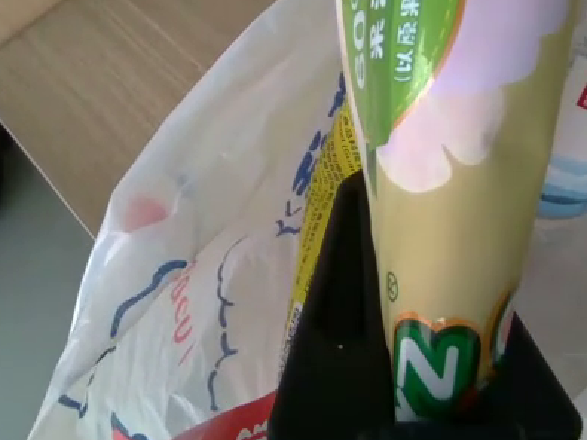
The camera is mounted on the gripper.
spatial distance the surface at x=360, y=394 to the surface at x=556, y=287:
19.9 centimetres
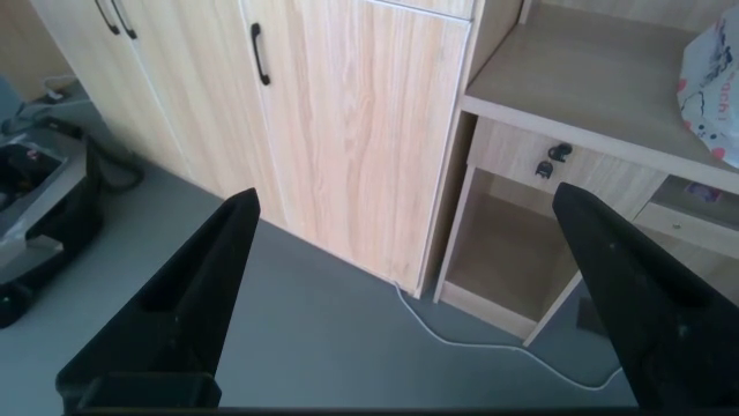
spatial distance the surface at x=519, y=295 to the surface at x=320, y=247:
59.2 centimetres
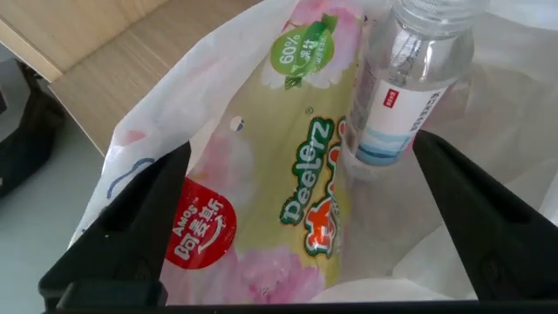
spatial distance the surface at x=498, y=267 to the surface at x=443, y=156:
3.8 centimetres
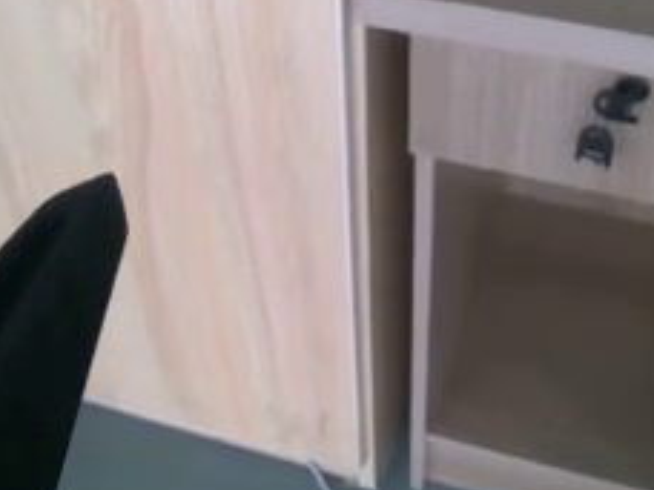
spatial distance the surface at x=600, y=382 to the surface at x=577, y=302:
10.4 centimetres
